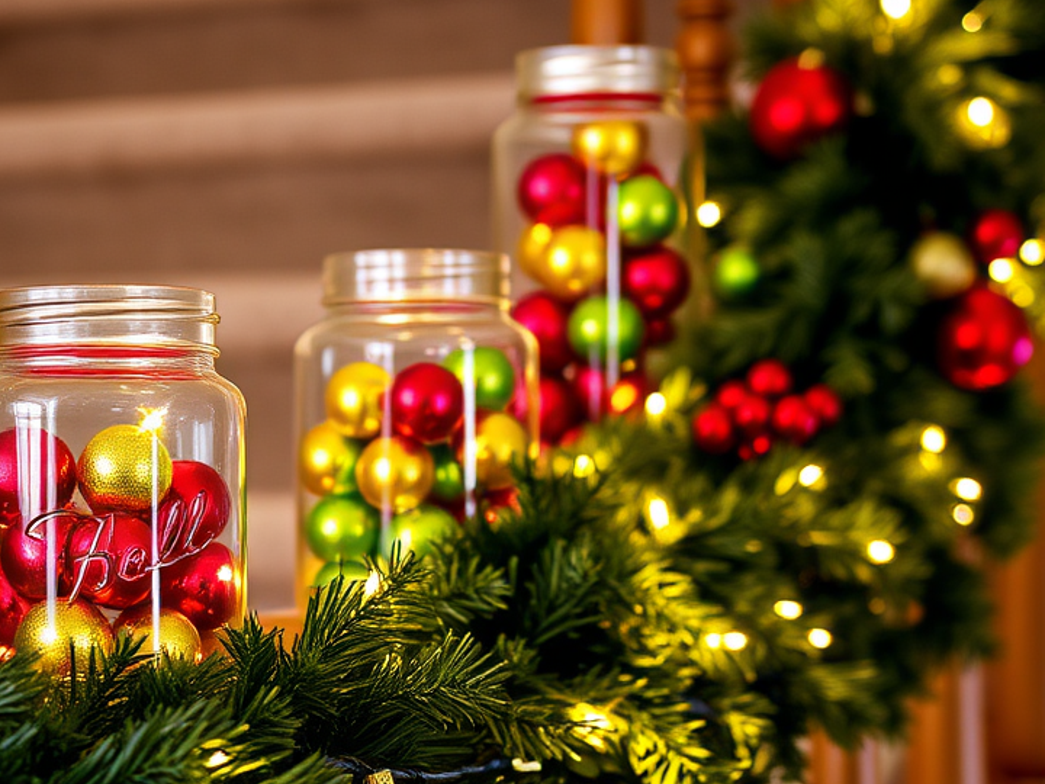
> Before the grasp: does the glass jar with ornaments at 592,225 fit within a 0.06 m grip aperture?
no
> The small red berry cluster at 762,413 — how long is it? I need it in meters. Number only.
0.08
> Please estimate the real-world length of the glass jar with ornaments at 592,225, taking its longest visible dimension. I need it in meters. Number only.
0.19
